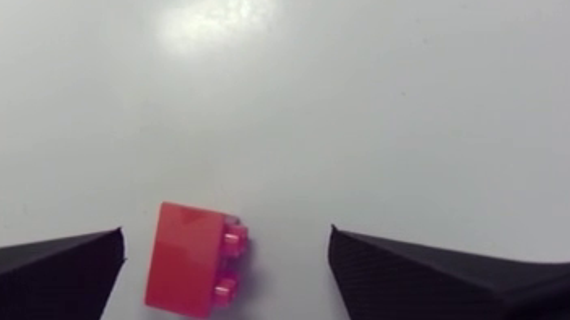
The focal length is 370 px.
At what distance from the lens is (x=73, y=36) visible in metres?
0.144

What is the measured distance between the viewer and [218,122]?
13.7 cm

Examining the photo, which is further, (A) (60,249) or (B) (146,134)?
(B) (146,134)

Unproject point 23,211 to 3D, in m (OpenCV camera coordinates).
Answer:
(-0.112, 0.024, 0.130)

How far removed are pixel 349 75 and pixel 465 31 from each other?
2.42 inches

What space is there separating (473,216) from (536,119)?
56 mm

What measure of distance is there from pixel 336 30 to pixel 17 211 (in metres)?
0.159

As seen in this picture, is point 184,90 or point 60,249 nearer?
point 60,249

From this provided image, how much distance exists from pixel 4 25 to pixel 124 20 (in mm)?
79

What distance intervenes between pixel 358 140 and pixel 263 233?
0.159 feet

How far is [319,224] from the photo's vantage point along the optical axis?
131mm

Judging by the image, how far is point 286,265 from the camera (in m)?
0.128

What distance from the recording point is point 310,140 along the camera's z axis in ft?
0.445

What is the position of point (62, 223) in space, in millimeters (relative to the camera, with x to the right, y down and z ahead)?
(-90, 27, 129)

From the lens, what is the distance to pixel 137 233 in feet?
0.424

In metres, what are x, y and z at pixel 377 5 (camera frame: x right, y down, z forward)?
(0.042, -0.065, 0.146)

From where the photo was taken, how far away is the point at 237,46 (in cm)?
14.2

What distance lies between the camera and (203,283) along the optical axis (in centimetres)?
9.7

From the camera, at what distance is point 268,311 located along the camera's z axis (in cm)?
12.5

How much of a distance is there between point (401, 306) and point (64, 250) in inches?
2.89

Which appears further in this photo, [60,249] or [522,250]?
[522,250]
